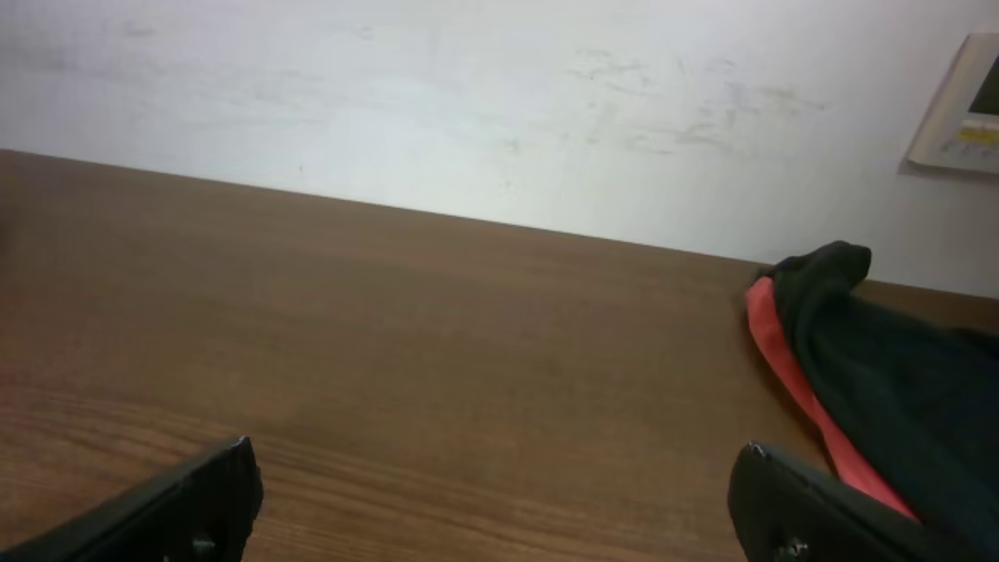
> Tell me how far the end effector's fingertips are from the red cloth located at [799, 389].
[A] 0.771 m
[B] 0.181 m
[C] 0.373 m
[C] 0.373 m
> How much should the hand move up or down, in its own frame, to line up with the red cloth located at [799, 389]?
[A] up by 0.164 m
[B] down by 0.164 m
[B] down by 0.164 m
